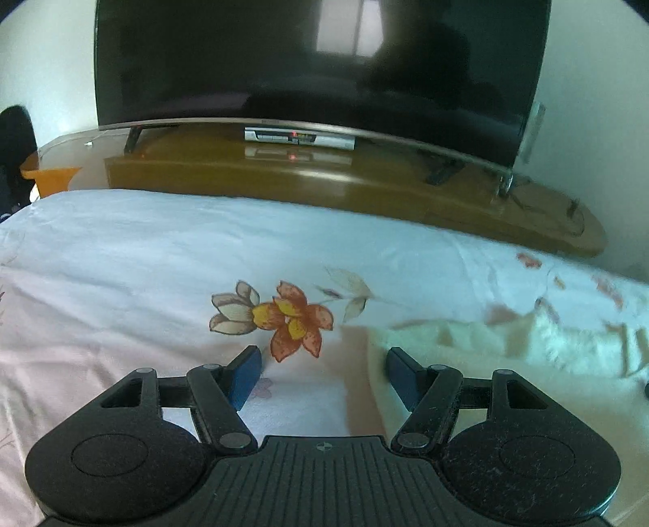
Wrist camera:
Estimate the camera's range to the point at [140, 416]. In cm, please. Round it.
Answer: 6
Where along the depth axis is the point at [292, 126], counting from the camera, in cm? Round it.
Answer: 66
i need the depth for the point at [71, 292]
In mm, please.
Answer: 161
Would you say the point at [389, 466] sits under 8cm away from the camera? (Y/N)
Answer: Y
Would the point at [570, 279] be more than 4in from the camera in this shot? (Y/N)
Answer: Y
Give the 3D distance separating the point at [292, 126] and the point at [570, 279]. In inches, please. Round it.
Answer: 26
